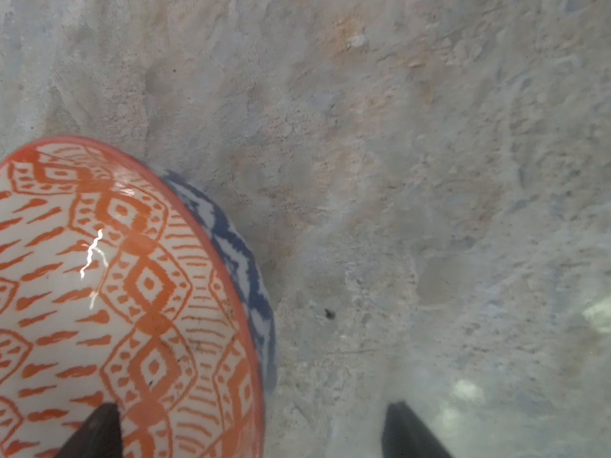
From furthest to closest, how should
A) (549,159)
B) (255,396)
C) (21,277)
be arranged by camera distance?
(21,277)
(549,159)
(255,396)

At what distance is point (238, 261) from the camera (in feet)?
0.326

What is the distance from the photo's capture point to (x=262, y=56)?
136 millimetres

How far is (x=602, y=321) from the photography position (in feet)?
0.390

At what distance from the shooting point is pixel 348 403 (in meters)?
0.149

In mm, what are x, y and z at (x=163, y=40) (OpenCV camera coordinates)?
(-56, -69, 148)

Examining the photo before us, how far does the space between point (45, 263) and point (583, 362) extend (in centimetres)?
17.5

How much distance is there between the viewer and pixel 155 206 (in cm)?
14.2

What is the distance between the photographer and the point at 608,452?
0.408ft

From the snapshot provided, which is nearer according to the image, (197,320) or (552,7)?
(552,7)

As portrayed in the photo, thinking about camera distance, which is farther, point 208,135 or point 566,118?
point 208,135

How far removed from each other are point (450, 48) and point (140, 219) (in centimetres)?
11.6

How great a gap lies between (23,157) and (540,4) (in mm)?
145

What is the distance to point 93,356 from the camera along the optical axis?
0.158m

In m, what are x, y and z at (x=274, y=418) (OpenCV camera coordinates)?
(-0.013, 0.067, 0.161)

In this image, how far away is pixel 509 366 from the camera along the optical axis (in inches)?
5.07

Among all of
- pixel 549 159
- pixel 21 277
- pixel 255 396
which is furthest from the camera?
pixel 21 277

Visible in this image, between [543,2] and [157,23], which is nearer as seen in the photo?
[543,2]

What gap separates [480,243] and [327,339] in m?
0.058

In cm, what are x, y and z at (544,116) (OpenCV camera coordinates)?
(6.1, -2.8, 11.4)

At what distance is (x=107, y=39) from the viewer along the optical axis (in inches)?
6.17

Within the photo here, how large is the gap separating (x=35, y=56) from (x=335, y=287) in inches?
6.63

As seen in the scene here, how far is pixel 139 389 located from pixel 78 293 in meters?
0.043
